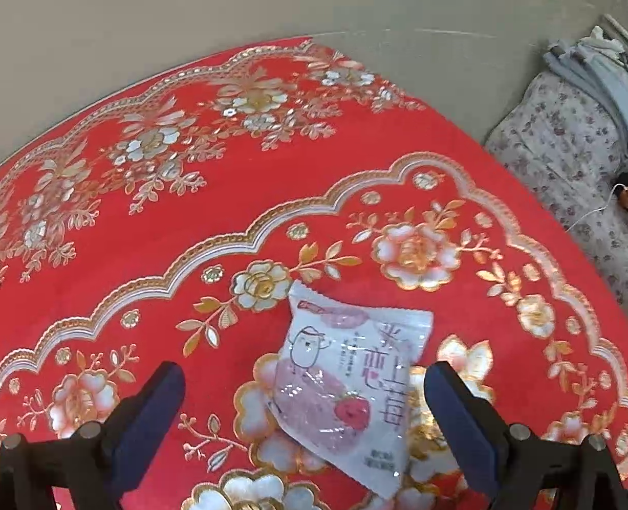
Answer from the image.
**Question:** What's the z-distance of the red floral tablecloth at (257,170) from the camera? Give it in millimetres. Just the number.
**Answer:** 201

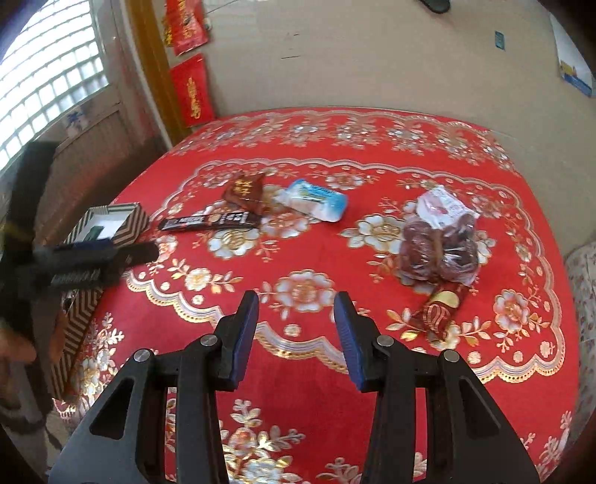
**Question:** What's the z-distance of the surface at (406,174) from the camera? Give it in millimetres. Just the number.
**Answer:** 282

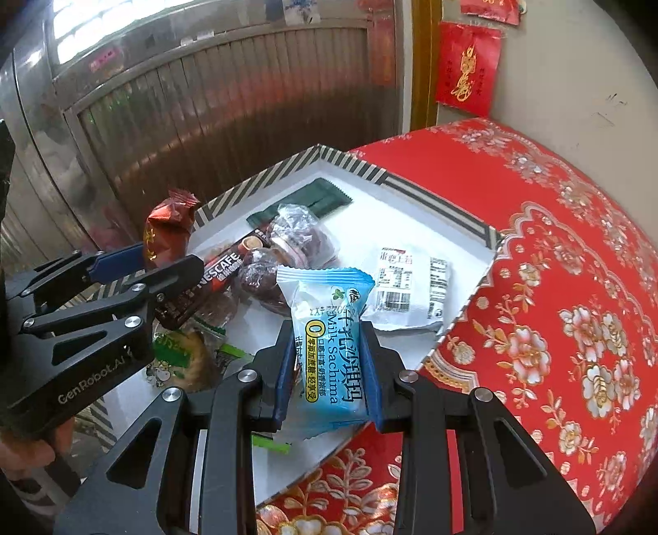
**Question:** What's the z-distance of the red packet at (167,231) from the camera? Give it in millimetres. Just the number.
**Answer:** 130

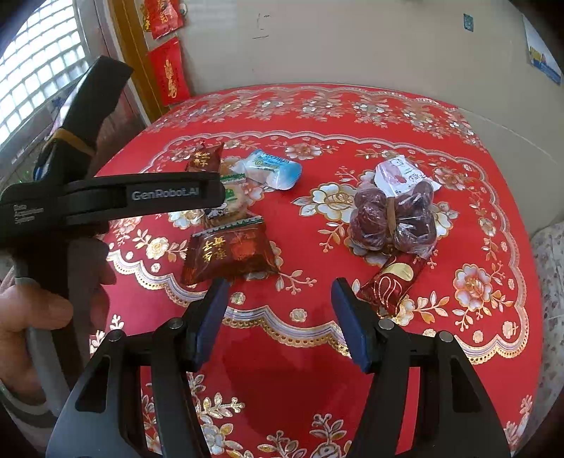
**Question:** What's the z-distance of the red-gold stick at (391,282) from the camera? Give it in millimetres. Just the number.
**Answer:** 138

